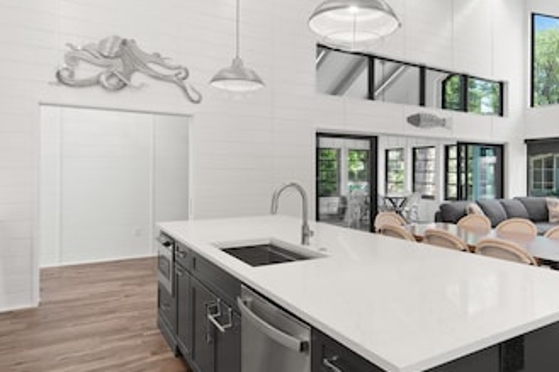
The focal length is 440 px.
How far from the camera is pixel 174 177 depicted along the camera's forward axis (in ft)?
24.2

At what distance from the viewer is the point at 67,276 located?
237 inches

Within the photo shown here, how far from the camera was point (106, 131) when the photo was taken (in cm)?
695

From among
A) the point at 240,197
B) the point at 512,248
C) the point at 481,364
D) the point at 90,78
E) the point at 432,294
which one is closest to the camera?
the point at 481,364

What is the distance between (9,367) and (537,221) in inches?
307

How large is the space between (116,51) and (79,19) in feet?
1.55

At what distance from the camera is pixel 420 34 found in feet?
23.7

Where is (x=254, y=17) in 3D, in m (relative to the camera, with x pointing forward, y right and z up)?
(5.74, -0.30, 2.20)

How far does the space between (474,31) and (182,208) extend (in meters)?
6.16

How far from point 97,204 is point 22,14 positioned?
3.05 metres

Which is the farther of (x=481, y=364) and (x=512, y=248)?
(x=512, y=248)

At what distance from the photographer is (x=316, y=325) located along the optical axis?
1378 mm

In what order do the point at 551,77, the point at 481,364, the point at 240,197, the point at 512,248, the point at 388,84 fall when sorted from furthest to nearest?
the point at 551,77, the point at 388,84, the point at 240,197, the point at 512,248, the point at 481,364

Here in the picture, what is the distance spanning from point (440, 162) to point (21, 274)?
643 cm

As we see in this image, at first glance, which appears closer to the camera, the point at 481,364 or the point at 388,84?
the point at 481,364

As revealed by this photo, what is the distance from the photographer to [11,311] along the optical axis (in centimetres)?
458

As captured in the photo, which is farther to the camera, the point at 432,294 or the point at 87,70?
the point at 87,70

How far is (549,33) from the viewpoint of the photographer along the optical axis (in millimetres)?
8275

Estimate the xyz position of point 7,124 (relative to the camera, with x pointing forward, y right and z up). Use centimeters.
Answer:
(458, -260, 61)

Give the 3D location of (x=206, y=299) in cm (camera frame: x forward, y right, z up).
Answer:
(247, -37, -60)

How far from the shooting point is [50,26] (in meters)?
4.69

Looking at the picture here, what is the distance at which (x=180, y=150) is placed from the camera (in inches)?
290

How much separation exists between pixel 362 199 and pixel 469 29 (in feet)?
12.8
